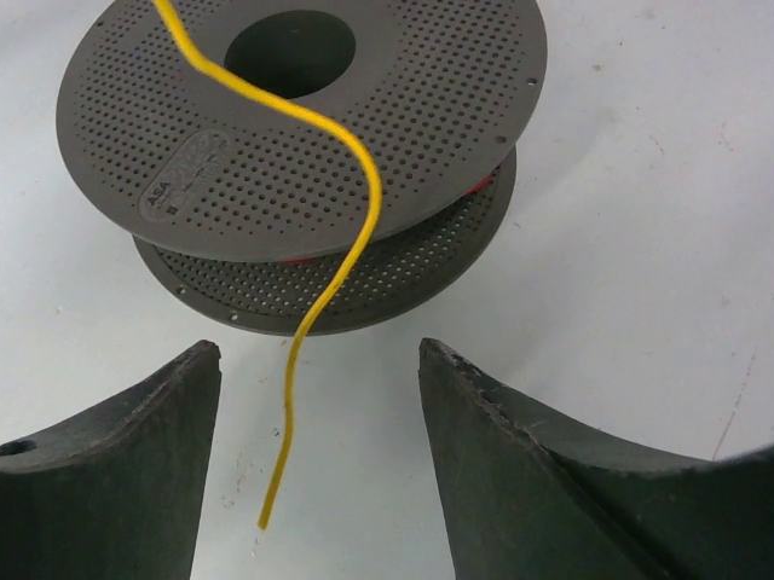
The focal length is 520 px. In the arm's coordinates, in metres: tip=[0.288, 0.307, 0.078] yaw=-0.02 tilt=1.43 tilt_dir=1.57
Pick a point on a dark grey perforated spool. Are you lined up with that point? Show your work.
Dark grey perforated spool: pixel (224, 181)
Where the gripper would land if it went straight down: (344, 419)
Gap right in the picture: about -0.032 m
Gap up in the picture: about 0.064 m
Picture right, in the arm's axes = (cos(yaw), sin(yaw)) = (cos(-0.02), sin(-0.02)) = (1.000, -0.020)
Picture up, in the arm's axes = (-sin(yaw), cos(yaw)) = (0.020, 1.000)
Move = gap right * picture right + gap up * picture up = -0.032 * (1.000, -0.020) + 0.064 * (0.020, 1.000) = (-0.031, 0.065) m
Goal = tip + move = (0.288, 0.307) + (-0.031, 0.065) = (0.257, 0.372) m
Distance to move = sqrt((-0.031)^2 + 0.065^2) = 0.072 m
Lined up (within 0.02 m)? 0.072 >= 0.02, so no
